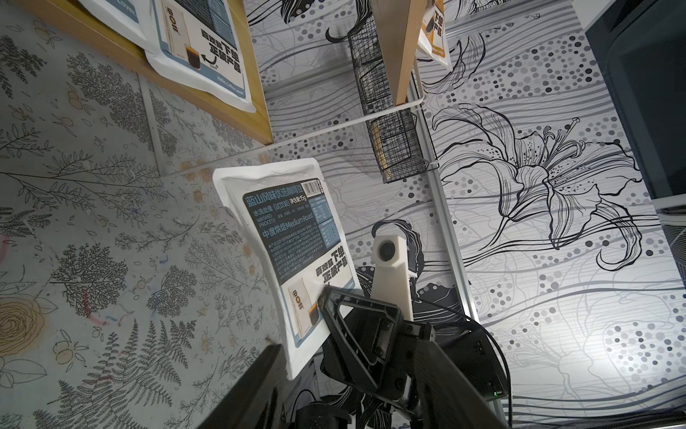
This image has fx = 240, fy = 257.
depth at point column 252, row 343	45.3 centimeters
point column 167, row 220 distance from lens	32.7 centimeters
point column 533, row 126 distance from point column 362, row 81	48.6 centimeters
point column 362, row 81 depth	68.8 centimeters
